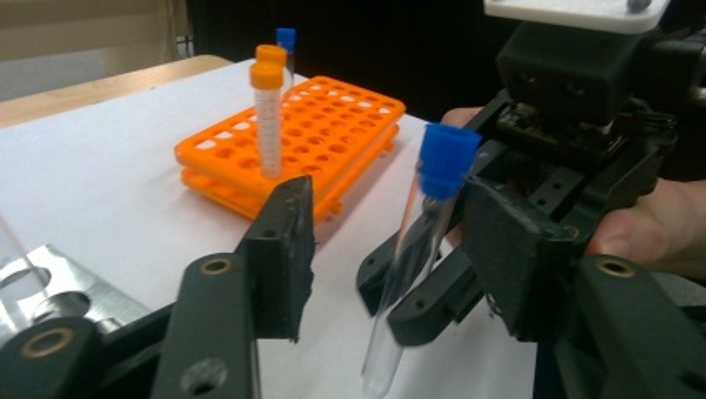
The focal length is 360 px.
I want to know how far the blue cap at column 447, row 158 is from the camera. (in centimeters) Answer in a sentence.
The depth of the blue cap at column 447, row 158 is 10.4cm.
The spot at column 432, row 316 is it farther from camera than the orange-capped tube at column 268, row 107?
no
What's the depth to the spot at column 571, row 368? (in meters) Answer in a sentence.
The spot at column 571, row 368 has a depth from the camera of 0.062m.
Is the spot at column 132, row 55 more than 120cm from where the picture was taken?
yes
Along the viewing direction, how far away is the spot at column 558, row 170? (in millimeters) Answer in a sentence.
From the viewpoint of this photo, the spot at column 558, row 170 is 146mm away.
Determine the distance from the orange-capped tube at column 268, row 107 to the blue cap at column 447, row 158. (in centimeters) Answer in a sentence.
A straight line from the orange-capped tube at column 268, row 107 to the blue cap at column 447, row 158 would be 16.1cm long.
